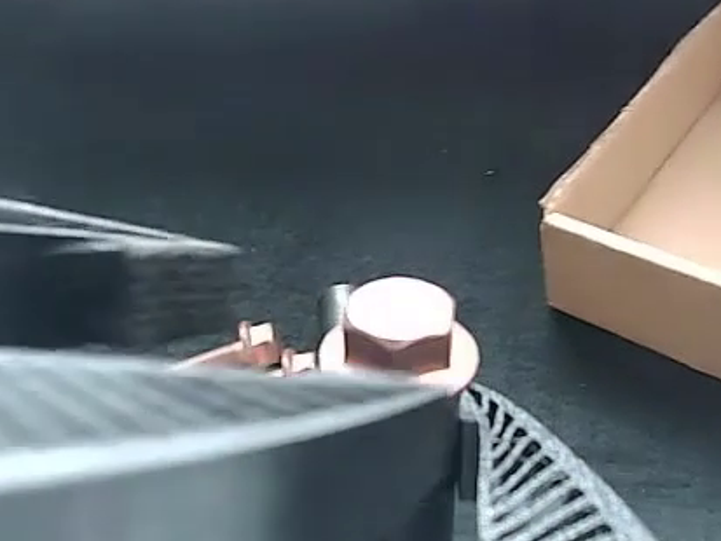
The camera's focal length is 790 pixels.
Distance from camera: which is greater, the spot at pixel 631,318 or the spot at pixel 512,79?
A. the spot at pixel 512,79
B. the spot at pixel 631,318
-> A. the spot at pixel 512,79
Distance from camera: which is greater, the spot at pixel 622,351 or the spot at pixel 348,4?
A. the spot at pixel 622,351
B. the spot at pixel 348,4
-> B. the spot at pixel 348,4
Distance from camera: which is greater, the spot at pixel 615,391 or the spot at pixel 102,47?
A. the spot at pixel 102,47
B. the spot at pixel 615,391
-> A. the spot at pixel 102,47
How much distance separates the camera from the spot at pixel 580,199?
A. 25.4 centimeters
B. 16.8 centimeters
-> A. 25.4 centimeters
Estimate, in the real 3D scene, the distance from the spot at pixel 631,318 to the spot at pixel 348,4.
A. 28.1 centimeters
B. 42.0 centimeters
-> A. 28.1 centimeters
